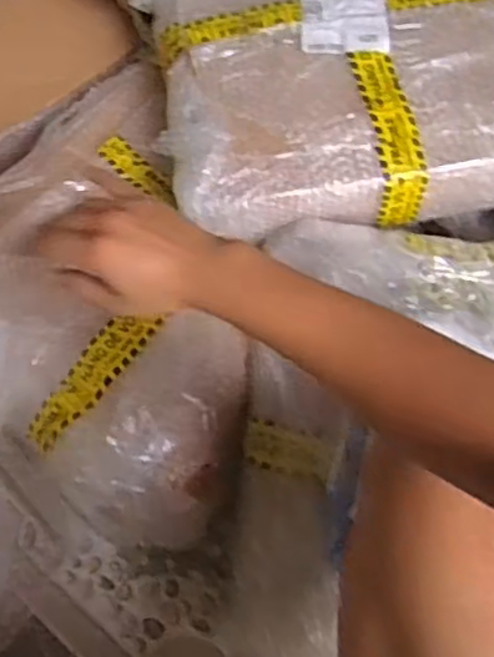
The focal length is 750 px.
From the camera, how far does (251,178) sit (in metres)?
0.761

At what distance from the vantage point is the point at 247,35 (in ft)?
2.650

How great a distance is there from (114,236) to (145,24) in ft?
1.717

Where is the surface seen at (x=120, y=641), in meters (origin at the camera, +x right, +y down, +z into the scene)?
(-0.127, 0.295, 0.798)

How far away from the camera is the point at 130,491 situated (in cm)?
75.2

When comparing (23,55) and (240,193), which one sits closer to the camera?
(240,193)

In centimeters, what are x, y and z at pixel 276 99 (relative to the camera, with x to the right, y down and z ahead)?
(3.4, -24.8, 79.2)

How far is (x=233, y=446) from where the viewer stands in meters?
0.809

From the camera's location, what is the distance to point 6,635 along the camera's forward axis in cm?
77.1

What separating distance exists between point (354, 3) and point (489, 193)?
0.259 m

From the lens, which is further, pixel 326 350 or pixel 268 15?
pixel 268 15

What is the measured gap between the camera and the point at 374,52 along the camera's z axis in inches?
31.25

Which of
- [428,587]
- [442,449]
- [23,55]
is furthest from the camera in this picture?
[23,55]

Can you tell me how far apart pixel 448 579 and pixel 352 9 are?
57.9cm

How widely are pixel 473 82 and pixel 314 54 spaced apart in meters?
0.168

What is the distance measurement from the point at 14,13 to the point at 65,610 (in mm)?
668

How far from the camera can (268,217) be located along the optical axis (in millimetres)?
782

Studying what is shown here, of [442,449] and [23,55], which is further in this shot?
[23,55]

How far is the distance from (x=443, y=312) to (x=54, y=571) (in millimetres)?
462

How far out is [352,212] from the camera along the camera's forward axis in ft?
2.608

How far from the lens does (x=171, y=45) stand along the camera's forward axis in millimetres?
825

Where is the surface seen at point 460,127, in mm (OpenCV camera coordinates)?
(221, -209, 782)

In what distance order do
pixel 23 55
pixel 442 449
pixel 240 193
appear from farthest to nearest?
pixel 23 55
pixel 240 193
pixel 442 449
